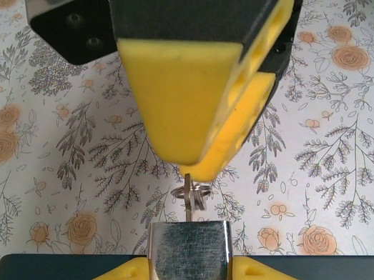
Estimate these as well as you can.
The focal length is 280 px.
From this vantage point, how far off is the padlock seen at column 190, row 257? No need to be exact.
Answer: ~0.09 m
